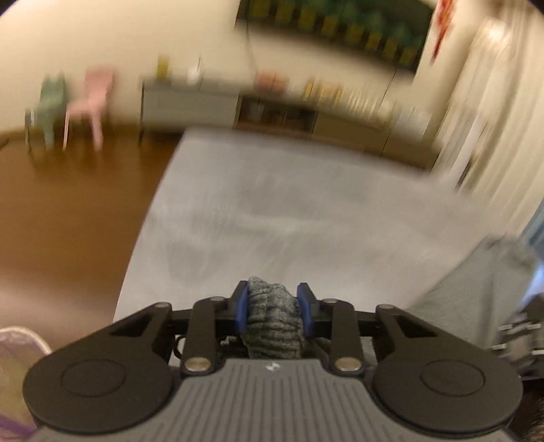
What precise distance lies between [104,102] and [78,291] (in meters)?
1.37

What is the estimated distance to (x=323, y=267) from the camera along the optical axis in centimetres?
30.4

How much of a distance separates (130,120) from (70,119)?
0.55m

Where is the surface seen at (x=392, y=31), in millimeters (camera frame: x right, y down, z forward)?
(854, -1445, 1248)

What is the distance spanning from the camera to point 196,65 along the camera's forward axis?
1408mm

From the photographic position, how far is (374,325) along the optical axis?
0.293ft

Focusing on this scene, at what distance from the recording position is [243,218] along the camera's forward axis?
1.129ft

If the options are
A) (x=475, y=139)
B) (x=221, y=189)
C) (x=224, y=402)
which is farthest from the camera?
(x=475, y=139)

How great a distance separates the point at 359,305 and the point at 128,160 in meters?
1.45

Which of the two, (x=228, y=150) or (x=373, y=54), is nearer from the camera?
(x=228, y=150)

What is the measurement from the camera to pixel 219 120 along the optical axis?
4.638ft

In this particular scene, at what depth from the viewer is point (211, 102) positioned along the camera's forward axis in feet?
4.37

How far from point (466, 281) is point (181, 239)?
449 mm

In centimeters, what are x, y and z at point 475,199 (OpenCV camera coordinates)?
(79.2, -12.6, 75.9)

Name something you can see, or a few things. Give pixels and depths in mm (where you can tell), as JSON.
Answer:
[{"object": "table", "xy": [305, 211], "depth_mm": 388}, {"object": "garment", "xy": [272, 319]}]

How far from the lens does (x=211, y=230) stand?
1.023 feet

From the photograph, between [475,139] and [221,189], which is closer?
[221,189]

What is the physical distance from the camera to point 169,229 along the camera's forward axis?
0.976 ft
